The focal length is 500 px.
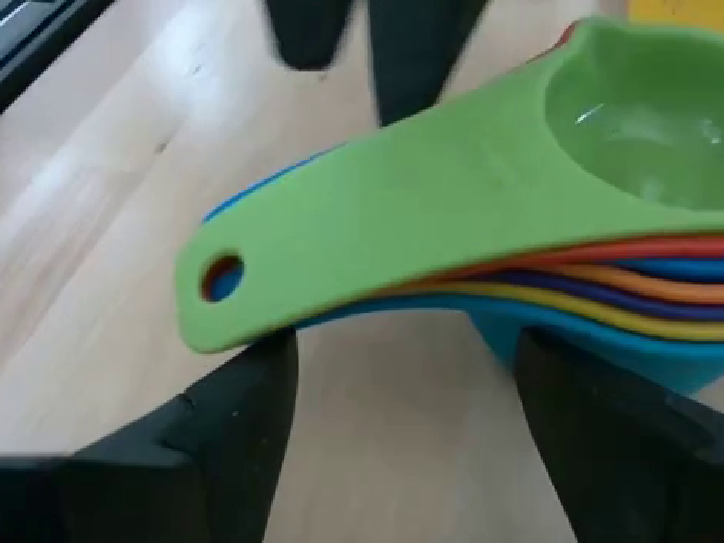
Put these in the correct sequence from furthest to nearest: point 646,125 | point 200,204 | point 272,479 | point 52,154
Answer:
point 52,154
point 200,204
point 646,125
point 272,479

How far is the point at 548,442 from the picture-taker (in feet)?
0.30

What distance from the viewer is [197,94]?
224 mm

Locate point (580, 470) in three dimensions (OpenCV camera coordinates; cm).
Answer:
(3.6, 3.3, 8.2)

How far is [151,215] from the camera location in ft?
0.62

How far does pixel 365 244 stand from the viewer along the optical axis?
86 millimetres

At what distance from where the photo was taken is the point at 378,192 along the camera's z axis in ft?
0.29

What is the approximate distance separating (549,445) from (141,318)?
5.16 inches

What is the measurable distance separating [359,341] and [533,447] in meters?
0.06

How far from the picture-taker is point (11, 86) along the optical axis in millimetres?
243

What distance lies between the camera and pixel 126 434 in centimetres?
6.1

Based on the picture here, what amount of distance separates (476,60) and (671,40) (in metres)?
0.13

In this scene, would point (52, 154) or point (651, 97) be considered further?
point (52, 154)

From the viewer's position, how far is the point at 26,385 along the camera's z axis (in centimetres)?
15.5

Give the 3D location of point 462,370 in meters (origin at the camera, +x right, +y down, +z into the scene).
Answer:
(0.030, 0.029, 0.146)

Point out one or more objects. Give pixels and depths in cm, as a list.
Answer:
- green handle (325,241): 8.9 cm

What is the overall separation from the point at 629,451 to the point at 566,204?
0.125 feet

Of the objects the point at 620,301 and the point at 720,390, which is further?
the point at 720,390
